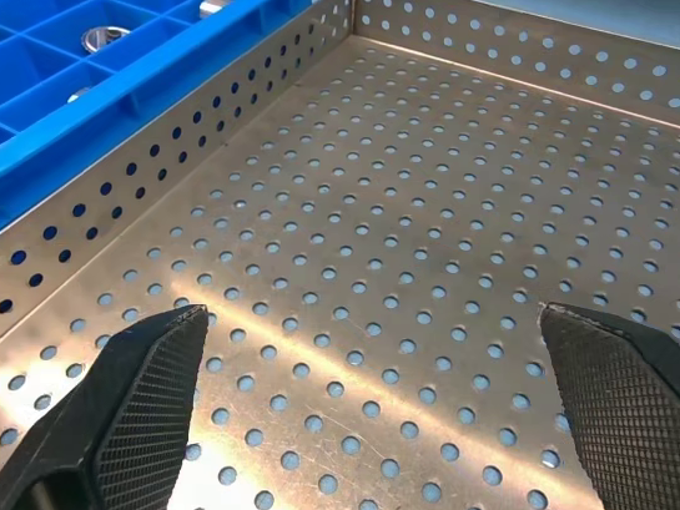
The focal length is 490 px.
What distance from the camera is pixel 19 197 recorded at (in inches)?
9.29

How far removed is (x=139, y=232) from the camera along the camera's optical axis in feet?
0.877

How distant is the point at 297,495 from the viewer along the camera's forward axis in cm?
18.4

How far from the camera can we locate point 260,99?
335mm

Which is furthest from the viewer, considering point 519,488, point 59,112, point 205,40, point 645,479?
point 205,40

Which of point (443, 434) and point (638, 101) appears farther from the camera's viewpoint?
point (638, 101)

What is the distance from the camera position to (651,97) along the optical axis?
0.339m

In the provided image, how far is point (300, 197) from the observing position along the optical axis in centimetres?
28.9

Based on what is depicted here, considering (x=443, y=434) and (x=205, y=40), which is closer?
(x=443, y=434)

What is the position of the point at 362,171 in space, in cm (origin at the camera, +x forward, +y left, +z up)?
(30.5, -1.3, 5.1)

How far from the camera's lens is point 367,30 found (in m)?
0.403

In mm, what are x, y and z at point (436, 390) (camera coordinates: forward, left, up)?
(214, -41, -59)

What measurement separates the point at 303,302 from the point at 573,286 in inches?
5.35

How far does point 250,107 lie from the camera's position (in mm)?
328

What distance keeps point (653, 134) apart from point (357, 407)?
283 mm

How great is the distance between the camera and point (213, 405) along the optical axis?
207 millimetres

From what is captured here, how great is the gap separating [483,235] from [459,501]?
140mm

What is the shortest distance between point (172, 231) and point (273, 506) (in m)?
0.156

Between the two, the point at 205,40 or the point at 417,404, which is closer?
the point at 417,404

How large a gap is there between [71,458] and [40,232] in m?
0.199

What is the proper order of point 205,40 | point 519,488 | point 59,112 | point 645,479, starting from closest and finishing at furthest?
point 645,479 → point 519,488 → point 59,112 → point 205,40

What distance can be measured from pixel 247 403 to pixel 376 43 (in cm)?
31.4

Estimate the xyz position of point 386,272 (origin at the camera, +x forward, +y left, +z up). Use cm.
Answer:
(25.6, -2.3, -0.9)
